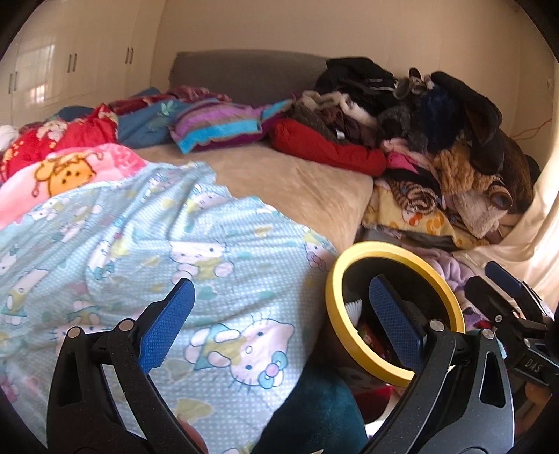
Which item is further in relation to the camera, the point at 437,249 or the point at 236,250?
the point at 437,249

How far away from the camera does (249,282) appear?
290 mm

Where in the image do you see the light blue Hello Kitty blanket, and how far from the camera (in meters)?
(147,251), 0.293 meters

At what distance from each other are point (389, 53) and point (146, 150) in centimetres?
171.3

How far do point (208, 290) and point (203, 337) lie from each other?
74 mm

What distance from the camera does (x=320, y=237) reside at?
16.74 inches

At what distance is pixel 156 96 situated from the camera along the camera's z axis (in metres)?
1.04

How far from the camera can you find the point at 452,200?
0.70 metres

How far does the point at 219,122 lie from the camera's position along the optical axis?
72.1cm

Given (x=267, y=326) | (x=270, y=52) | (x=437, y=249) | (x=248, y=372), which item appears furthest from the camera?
(x=270, y=52)

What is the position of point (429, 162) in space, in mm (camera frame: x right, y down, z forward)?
(631, -253, 715)

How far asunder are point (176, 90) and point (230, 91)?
0.51 m

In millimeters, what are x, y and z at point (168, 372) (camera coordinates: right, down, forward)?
(-114, 155, 161)

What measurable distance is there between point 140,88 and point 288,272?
314.3cm

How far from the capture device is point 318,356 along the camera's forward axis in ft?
0.87

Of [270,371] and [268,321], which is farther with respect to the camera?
[268,321]

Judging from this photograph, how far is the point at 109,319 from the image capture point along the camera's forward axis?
0.18 m

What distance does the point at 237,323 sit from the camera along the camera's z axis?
22.4 centimetres
